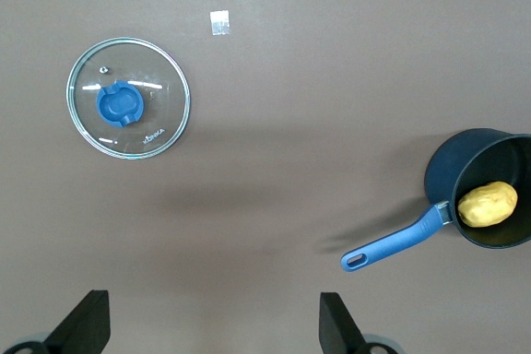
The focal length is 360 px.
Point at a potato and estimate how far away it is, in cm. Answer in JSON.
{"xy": [489, 204], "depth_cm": 50.9}
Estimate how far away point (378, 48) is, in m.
0.509
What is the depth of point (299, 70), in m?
0.511
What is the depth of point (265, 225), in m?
0.572
